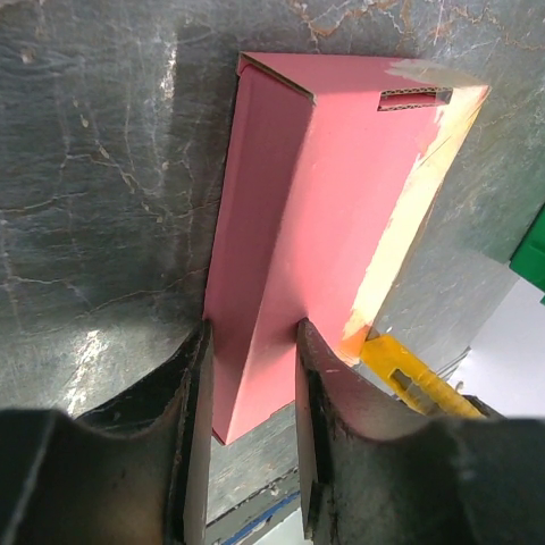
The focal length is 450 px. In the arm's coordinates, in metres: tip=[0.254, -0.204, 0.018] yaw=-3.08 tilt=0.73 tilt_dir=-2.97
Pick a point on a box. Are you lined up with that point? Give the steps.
Box: pixel (334, 204)
Spot straight below the gripper: (254, 331)
Gap right in the image ≈ 0.017 m
Gap up in the image ≈ 0.051 m
Image right, in the arm's axes = (cos(yaw), sin(yaw)) = (cos(-3.08), sin(-3.08)) = (-0.998, -0.062)
Image up, in the arm's axes = (-sin(yaw), cos(yaw)) = (0.062, -0.998)
Move = gap right × image right + gap up × image up = 0.017 × (-0.998, -0.062) + 0.051 × (0.062, -0.998) = (-0.014, -0.052) m
Target = tip + move = (0.254, -0.204) + (-0.014, -0.052) = (0.240, -0.256) m
Distance to move = √((-0.014)² + (-0.052)²) = 0.054 m
Lined up (within 0.02 m)? 0.054 ≥ 0.02, so no
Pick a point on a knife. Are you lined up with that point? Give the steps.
Knife: pixel (408, 368)
Spot straight below the gripper: (254, 331)
Gap right in the image ≈ 0.056 m
Gap up in the image ≈ -0.041 m
Image right, in the arm's axes = (cos(yaw), sin(yaw)) = (cos(-3.08), sin(-3.08)) = (-0.998, -0.062)
Image up, in the arm's axes = (-sin(yaw), cos(yaw)) = (0.062, -0.998)
Move = gap right × image right + gap up × image up = 0.056 × (-0.998, -0.062) + (-0.041) × (0.062, -0.998) = (-0.058, 0.037) m
Target = tip + move = (0.254, -0.204) + (-0.058, 0.037) = (0.196, -0.167) m
Distance to move = √((-0.058)² + 0.037²) = 0.069 m
Lined up (within 0.02 m)? 0.069 ≥ 0.02, so no
